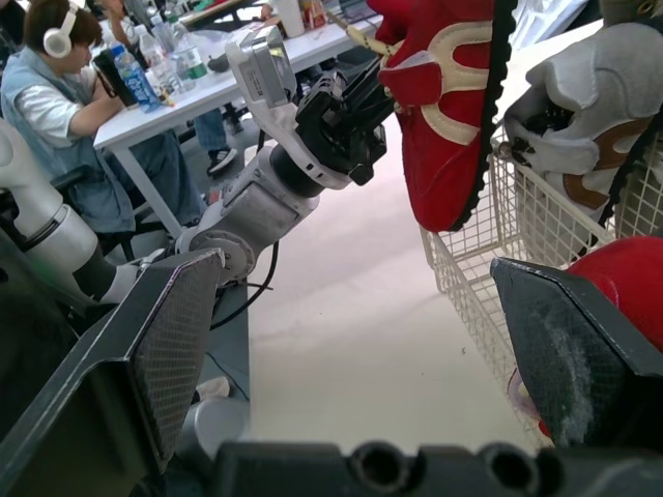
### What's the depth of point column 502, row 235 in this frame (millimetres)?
354 millimetres

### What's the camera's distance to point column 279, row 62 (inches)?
10.0 inches

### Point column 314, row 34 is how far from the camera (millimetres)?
1284 millimetres

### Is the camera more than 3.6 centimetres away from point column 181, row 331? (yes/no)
yes

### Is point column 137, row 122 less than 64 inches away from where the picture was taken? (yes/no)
yes

